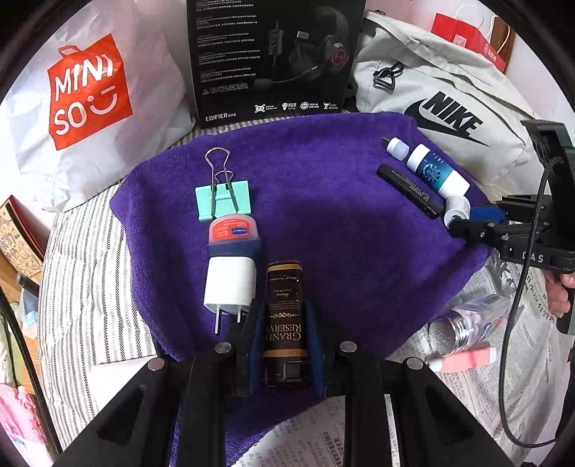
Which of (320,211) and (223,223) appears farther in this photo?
(320,211)

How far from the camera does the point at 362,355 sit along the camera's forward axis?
72 millimetres

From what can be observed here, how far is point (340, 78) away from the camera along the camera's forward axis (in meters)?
0.231

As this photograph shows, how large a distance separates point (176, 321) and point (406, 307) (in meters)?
0.152

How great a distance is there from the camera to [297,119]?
19.8cm

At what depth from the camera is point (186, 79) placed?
7.18 inches

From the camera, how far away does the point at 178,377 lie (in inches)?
2.63

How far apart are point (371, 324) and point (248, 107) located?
277 mm

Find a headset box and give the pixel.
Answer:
[272,58]

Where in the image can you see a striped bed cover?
[86,272]

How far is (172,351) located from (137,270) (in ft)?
0.174

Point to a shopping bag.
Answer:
[90,96]

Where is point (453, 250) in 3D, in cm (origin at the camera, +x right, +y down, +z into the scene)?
(16.3, 0.1, 16.7)

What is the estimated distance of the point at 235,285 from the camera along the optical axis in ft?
0.381

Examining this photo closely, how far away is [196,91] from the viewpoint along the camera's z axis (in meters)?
0.194

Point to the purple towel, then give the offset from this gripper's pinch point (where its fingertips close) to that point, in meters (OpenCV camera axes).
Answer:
[323, 200], offset (0.034, -0.076, 0.053)

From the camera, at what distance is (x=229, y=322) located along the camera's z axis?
126mm

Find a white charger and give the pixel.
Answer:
(230, 283)

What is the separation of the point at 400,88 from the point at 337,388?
353mm

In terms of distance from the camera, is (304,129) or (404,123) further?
(404,123)

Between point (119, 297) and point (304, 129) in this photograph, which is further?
point (304, 129)

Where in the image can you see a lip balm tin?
[233,230]

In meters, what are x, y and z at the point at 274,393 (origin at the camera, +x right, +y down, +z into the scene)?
(-0.006, 0.084, 0.108)
